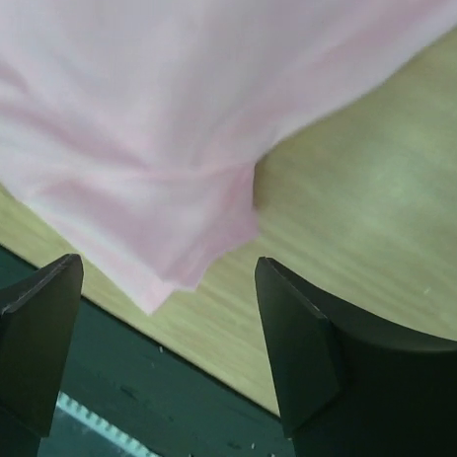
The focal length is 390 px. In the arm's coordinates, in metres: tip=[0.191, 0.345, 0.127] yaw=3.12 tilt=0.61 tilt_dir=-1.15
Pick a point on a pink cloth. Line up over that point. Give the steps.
Pink cloth: pixel (124, 106)
Going straight down, the gripper lands at: (218, 194)
Error right in the picture ≈ -0.063 m
Error up in the picture ≈ 0.054 m
Picture right, in the arm's axes = (cos(yaw), sin(yaw)) = (cos(3.12), sin(3.12)) = (-1.000, 0.022)
Picture up, in the arm's axes = (-sin(yaw), cos(yaw)) = (-0.022, -1.000)
Move = error right × picture right + error up × picture up = -0.063 × (-1.000, 0.022) + 0.054 × (-0.022, -1.000) = (0.062, -0.055) m
New position = tip + move = (0.191, 0.345) + (0.062, -0.055) = (0.253, 0.290) m
Distance to move = √(0.062² + (-0.055)²) = 0.083 m
Lined up already (within 0.02 m)? 0.083 ≥ 0.02, so no
